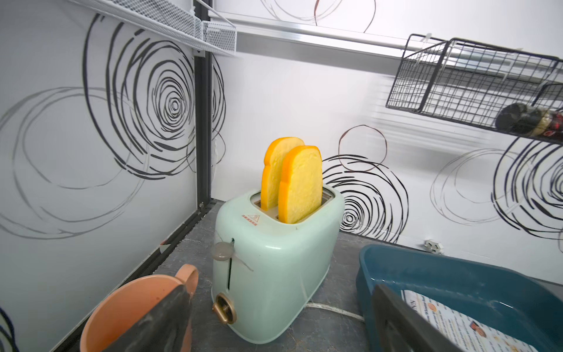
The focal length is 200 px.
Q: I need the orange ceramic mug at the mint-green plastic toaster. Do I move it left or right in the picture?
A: Right
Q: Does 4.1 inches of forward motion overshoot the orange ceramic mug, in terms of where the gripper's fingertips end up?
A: Yes
